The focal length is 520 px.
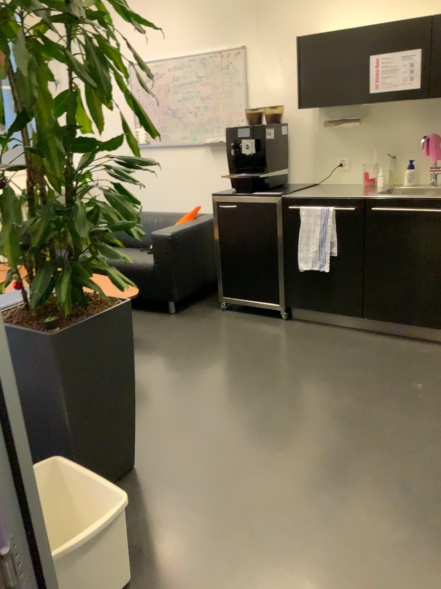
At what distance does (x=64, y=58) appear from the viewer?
1.64 metres

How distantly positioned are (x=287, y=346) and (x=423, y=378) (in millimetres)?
860

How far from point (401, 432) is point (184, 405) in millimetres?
1064

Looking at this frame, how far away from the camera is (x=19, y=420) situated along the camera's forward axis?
46.3 inches

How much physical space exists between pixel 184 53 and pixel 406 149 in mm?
1955

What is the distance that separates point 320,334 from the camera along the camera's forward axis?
3.53 metres

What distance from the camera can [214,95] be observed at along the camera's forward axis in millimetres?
4229

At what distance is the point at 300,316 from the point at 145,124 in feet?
7.34

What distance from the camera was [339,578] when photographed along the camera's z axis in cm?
163

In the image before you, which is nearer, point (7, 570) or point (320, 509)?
point (7, 570)

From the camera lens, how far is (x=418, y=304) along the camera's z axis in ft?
10.5

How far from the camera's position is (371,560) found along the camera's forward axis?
1.68 m

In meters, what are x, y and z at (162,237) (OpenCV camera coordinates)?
(-0.44, -0.43, 3.98)

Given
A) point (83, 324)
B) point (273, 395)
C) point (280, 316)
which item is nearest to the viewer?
point (83, 324)

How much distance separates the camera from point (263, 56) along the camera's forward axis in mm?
3908

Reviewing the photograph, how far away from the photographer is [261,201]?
3566 mm

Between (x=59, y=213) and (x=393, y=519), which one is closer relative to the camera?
(x=59, y=213)

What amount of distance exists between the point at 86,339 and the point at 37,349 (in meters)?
0.17

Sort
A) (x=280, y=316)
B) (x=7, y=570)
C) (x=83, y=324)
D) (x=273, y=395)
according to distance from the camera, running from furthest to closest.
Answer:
(x=280, y=316), (x=273, y=395), (x=83, y=324), (x=7, y=570)

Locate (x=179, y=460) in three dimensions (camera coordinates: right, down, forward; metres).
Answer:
(-0.18, 0.72, 2.28)

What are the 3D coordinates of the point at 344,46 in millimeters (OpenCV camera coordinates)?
(769, -1536, 3239)

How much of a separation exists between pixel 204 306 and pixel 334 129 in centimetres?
167

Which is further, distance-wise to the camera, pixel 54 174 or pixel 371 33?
pixel 371 33
